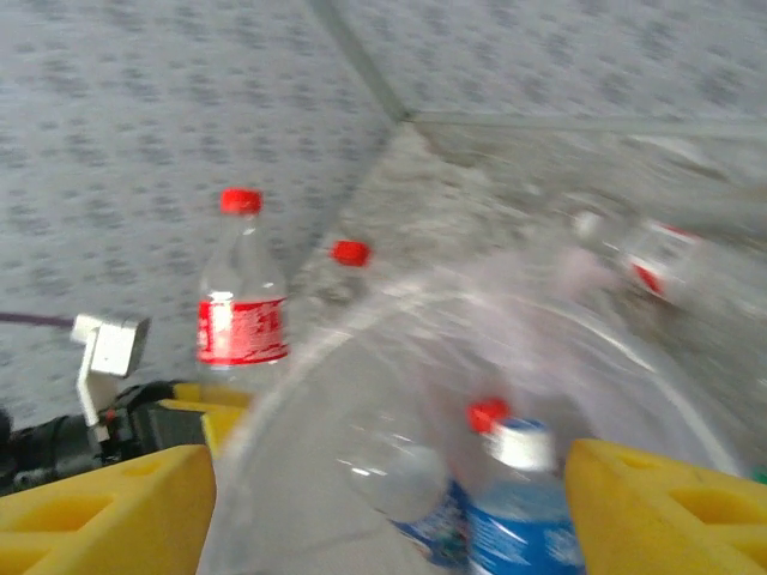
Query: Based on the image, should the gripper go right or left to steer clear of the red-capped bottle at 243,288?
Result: right
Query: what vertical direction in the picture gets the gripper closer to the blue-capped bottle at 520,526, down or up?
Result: down
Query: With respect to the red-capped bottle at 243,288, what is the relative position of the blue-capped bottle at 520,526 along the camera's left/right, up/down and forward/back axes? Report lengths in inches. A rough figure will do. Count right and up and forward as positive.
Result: 7, -5, -4
